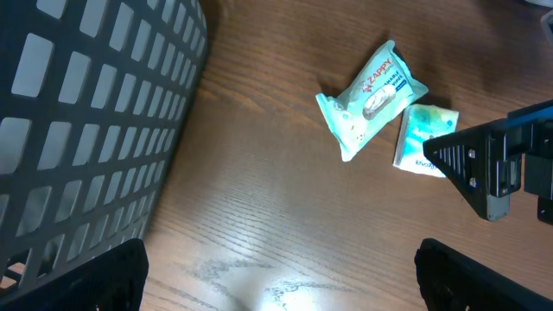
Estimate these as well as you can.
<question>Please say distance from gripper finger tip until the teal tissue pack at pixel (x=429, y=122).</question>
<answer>Roughly 27.6cm</answer>
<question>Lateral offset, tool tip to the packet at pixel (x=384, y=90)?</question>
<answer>11.2cm right</answer>
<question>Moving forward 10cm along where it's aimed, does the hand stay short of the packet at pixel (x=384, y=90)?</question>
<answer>Yes</answer>
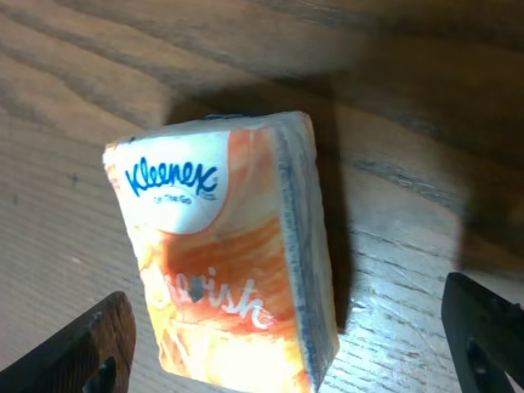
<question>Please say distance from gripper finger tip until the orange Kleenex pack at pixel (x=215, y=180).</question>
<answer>Roughly 3.6cm</answer>
